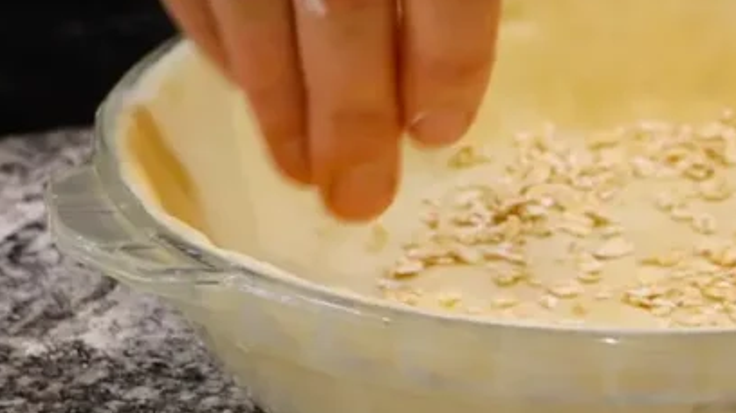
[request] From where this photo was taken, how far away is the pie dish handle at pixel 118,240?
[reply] 543 mm.
